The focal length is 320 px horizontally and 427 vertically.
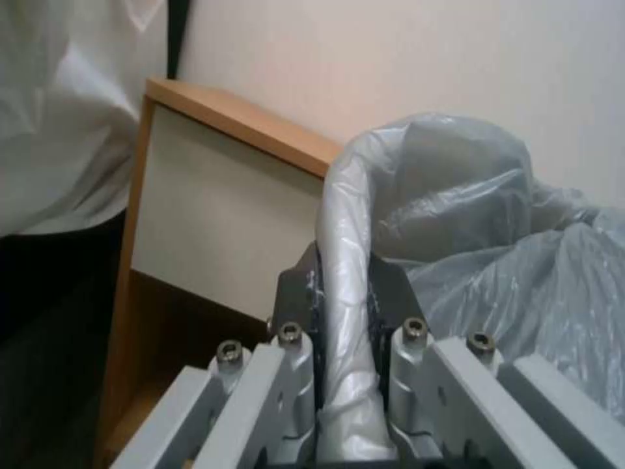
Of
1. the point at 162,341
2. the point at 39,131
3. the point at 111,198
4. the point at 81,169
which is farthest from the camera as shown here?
the point at 162,341

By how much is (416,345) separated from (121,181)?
0.474m

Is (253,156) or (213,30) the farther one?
(213,30)

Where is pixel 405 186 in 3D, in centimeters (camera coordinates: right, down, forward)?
(5.1, -2.2, 17.3)

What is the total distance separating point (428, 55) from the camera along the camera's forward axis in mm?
625

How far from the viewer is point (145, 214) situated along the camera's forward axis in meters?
0.351

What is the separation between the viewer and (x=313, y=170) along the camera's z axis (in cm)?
33.7

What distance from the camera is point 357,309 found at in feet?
0.364

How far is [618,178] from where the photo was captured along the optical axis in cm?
70.6

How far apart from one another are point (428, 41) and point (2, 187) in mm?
659

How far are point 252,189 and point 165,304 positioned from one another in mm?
289

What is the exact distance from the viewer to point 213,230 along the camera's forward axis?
1.178 ft

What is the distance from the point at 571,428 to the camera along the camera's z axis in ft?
0.213

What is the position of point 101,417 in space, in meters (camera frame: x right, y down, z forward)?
(-0.283, 0.178, 0.418)

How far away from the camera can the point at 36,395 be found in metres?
0.456

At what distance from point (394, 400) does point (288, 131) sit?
1.276 ft

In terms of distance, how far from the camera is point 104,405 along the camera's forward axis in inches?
16.25

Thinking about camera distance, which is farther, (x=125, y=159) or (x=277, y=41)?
(x=277, y=41)

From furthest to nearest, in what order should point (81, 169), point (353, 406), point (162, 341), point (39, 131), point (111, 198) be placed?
point (162, 341), point (111, 198), point (81, 169), point (39, 131), point (353, 406)

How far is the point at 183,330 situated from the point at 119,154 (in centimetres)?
32.0

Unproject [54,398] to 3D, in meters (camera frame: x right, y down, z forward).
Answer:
(-0.415, 0.191, 0.500)

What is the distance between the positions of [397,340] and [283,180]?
27.1 centimetres
